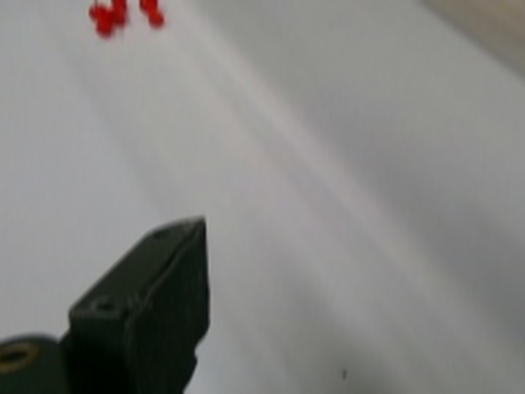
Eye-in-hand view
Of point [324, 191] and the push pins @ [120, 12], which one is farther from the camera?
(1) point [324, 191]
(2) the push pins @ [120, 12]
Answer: 2
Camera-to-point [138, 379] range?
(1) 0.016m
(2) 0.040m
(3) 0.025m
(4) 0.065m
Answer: 4
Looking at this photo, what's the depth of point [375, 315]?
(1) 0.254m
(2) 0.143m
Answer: 2
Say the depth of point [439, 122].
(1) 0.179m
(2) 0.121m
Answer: 1
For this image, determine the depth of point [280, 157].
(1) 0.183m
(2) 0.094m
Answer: 1
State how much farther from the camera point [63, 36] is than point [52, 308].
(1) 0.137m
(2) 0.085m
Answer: 2
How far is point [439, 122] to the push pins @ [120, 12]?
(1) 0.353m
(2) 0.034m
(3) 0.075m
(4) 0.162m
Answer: 4
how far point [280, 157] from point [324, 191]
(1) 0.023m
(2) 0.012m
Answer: 1
